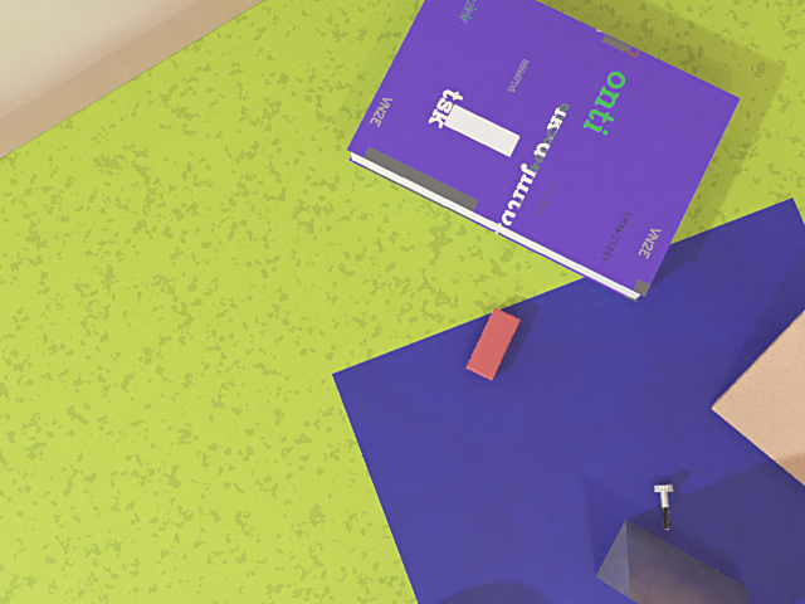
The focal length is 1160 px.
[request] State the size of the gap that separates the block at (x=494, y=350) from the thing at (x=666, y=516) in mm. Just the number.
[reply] 124
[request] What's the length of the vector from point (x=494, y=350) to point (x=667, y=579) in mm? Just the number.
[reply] 177
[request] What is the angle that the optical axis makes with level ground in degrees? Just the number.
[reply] 83
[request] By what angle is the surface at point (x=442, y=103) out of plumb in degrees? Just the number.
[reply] 90
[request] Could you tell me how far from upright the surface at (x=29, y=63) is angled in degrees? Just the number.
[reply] 0
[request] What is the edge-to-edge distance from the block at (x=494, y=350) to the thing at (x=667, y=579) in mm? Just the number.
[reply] 124
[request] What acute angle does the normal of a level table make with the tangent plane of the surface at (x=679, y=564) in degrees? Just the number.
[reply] 20
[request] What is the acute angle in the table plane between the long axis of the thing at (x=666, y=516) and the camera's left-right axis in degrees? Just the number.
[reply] 86
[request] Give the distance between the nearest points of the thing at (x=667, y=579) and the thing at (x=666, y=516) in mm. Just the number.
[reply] 8
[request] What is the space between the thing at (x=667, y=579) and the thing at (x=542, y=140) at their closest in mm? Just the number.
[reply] 141
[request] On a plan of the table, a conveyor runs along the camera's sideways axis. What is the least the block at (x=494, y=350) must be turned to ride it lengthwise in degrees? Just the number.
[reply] 64
